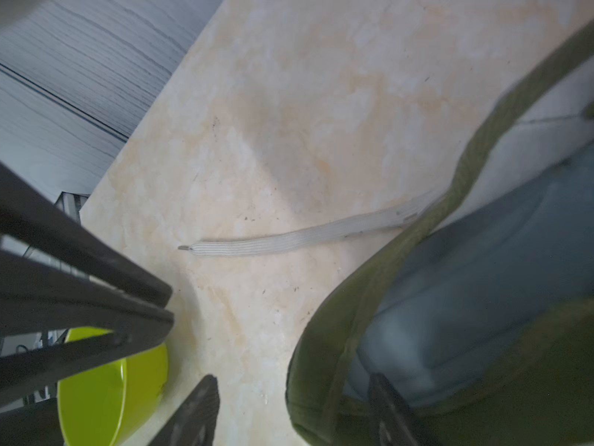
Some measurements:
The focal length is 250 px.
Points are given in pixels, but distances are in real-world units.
As the crow flies, the spot at (295, 219) to the spot at (352, 128) is 73mm.
Between the spot at (327, 146) and the spot at (87, 187), the greater distance from the camera belongs to the spot at (87, 187).
The straight-line distance between the spot at (13, 153) and the spot at (540, 15) is 545mm.
